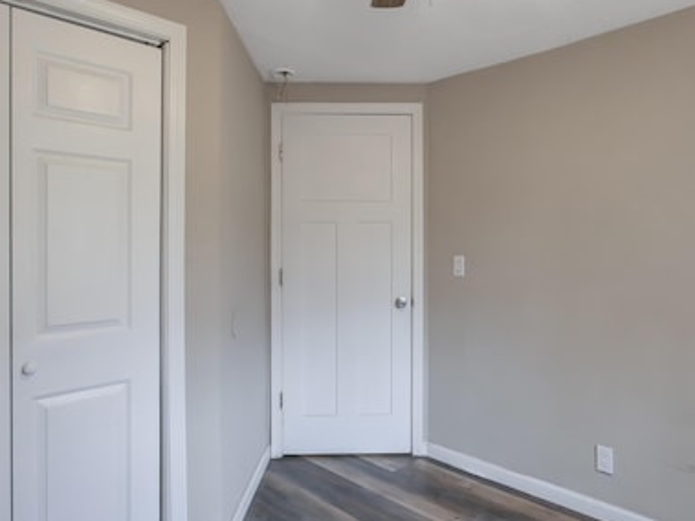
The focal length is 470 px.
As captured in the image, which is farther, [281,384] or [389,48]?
[281,384]

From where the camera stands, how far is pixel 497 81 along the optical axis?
2.43 m

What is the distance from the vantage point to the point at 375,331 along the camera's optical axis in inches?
110

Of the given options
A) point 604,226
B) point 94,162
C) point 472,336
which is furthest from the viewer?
point 472,336

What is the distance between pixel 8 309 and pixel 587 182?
228cm

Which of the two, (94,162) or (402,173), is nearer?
(94,162)

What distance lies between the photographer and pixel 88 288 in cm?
166

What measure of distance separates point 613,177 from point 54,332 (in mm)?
2256

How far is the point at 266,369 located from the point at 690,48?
2.56 meters

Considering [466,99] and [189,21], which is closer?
[189,21]

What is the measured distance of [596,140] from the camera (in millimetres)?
2069

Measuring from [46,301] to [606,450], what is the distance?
229 cm

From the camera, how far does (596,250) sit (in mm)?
2068

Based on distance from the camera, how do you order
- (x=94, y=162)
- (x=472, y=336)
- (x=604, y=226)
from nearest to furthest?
(x=94, y=162)
(x=604, y=226)
(x=472, y=336)

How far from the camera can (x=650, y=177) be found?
191 centimetres

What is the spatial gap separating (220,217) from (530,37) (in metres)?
1.61

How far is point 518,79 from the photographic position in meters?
2.35

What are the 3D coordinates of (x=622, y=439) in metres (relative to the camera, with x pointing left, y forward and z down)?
(-1.23, 1.97, 0.79)

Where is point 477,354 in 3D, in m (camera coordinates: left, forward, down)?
(-0.73, 2.51, 0.52)

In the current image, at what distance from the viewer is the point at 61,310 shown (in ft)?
5.31

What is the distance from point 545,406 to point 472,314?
0.59 m

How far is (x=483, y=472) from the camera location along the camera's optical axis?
2473mm

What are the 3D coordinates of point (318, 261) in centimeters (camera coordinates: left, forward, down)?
(15, 280, 1)
